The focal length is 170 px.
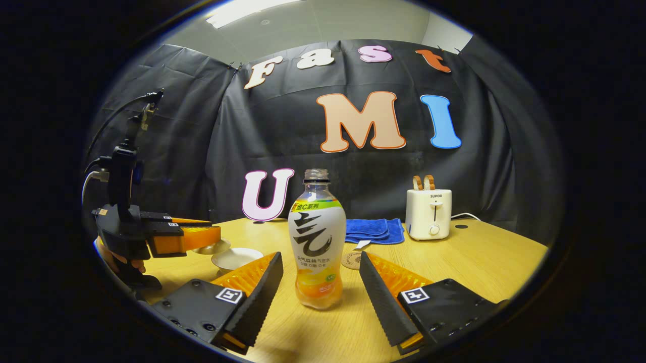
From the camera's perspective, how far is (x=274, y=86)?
2.629 feet

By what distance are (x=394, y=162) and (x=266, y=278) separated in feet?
2.378

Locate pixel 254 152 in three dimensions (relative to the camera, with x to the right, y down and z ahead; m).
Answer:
(-0.408, -0.230, 0.891)

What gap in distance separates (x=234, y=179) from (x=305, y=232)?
907mm

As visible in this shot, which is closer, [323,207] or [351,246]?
[323,207]

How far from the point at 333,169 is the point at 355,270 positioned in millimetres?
551

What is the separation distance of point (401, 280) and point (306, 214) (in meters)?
0.109

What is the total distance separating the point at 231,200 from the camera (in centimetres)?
86.8

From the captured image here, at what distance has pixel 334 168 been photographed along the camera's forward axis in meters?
0.766

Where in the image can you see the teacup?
(235, 257)

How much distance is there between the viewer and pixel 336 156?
2.474 feet

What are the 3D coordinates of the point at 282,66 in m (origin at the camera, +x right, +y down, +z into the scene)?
(-0.272, -0.912, 0.777)

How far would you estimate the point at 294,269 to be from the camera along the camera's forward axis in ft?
1.002

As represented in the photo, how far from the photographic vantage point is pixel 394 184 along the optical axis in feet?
2.302

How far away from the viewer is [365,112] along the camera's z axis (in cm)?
67.2

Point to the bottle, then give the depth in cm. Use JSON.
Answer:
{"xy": [317, 239], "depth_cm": 15.1}

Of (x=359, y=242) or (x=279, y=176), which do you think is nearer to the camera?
(x=359, y=242)

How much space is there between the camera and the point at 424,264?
0.278m

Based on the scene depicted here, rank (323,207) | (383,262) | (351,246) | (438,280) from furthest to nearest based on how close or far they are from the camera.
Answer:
(351,246), (438,280), (323,207), (383,262)
